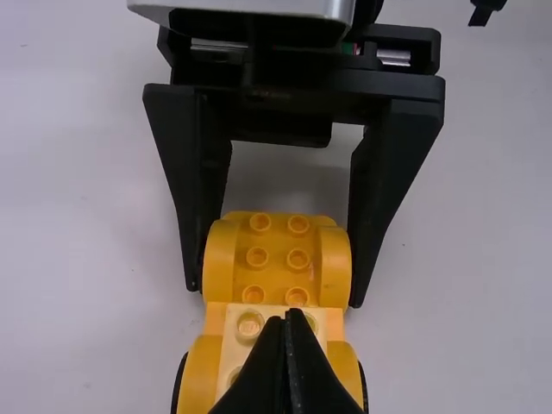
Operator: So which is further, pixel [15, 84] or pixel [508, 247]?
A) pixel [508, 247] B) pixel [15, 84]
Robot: B) pixel [15, 84]
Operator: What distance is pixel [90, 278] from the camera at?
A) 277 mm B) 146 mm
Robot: B) 146 mm
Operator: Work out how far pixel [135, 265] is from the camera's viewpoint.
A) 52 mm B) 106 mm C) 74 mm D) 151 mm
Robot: D) 151 mm
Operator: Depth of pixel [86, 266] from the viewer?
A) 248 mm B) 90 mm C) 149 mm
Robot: C) 149 mm
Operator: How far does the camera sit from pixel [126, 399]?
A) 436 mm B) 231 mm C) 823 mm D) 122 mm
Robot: D) 122 mm
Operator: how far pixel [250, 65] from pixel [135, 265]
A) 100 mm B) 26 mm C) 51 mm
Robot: A) 100 mm
